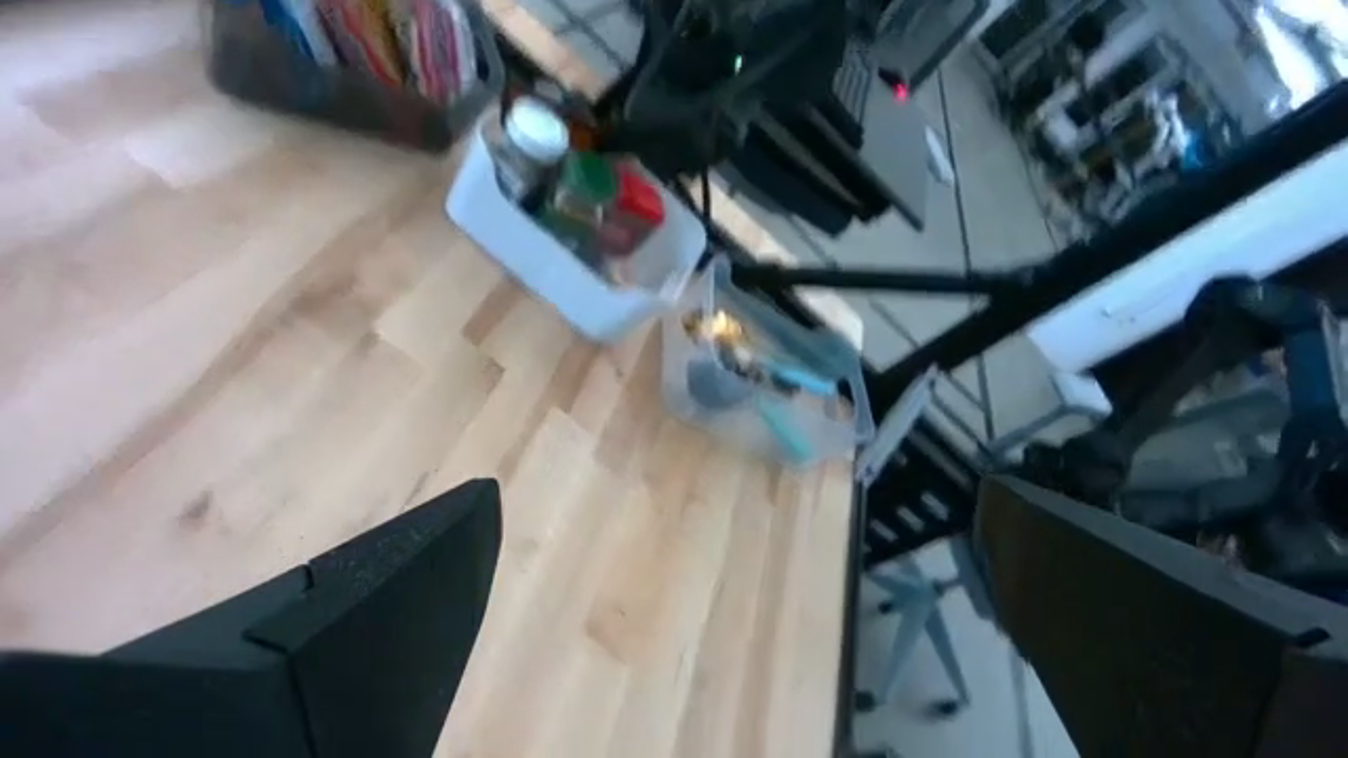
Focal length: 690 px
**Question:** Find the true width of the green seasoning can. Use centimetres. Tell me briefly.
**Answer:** Best guess: 4.5 cm.

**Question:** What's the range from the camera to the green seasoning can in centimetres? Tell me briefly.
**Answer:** Close to 50.4 cm.

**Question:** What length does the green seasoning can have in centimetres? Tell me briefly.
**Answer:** 7.3 cm, roughly.

